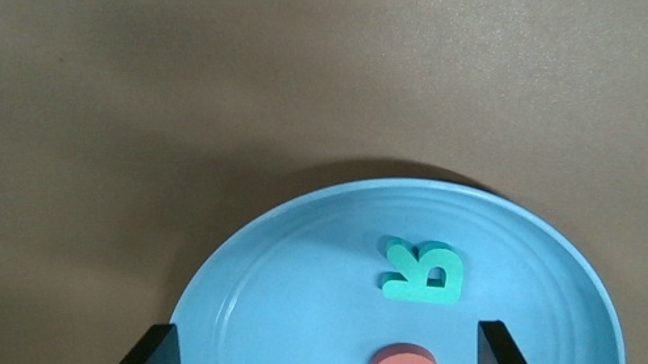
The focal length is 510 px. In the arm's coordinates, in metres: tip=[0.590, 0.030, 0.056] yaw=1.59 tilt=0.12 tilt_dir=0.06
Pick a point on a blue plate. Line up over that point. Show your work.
Blue plate: pixel (269, 313)
Spot straight below the gripper: (335, 255)
Gap right in the picture ≈ -0.031 m
Gap up in the picture ≈ -0.027 m
Picture right, in the arm's axes = (cos(yaw), sin(yaw)) = (cos(1.59), sin(1.59)) = (-0.019, 1.000)
Picture up, in the arm's axes = (-sin(yaw), cos(yaw)) = (-1.000, -0.019)
Move = gap right × picture right + gap up × picture up = -0.031 × (-0.019, 1.000) + (-0.027) × (-1.000, -0.019) = (0.028, -0.030) m
Goal = tip + move = (0.590, 0.030) + (0.028, -0.030) = (0.618, 0.000) m
Length of the move = √(0.028² + (-0.030)²) = 0.041 m
Already lined up (within 0.02 m)? 0.041 ≥ 0.02, so no
